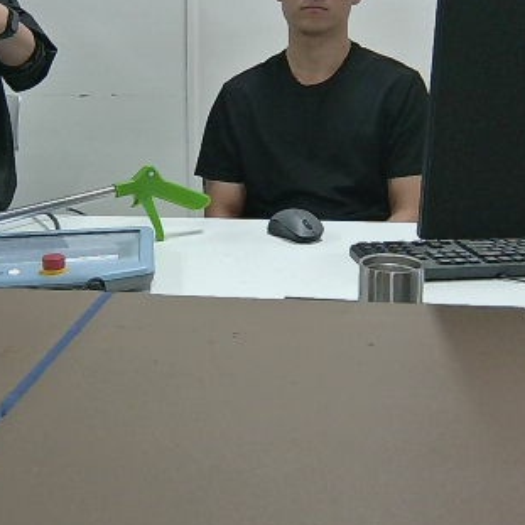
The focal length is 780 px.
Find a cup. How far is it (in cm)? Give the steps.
Pixel: (390, 277)
Opposite edges: (360, 276), (423, 279)
Apparent size = √((423 - 360)² + (279 - 276)²) = 63 px
Actual size ≈ 5.3 cm
Depth = focal length × actual size / apparent size = 780 × 5.3 / 63 = 65.6 cm
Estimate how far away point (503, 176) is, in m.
0.707
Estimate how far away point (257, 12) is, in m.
2.471
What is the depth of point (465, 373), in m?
0.515
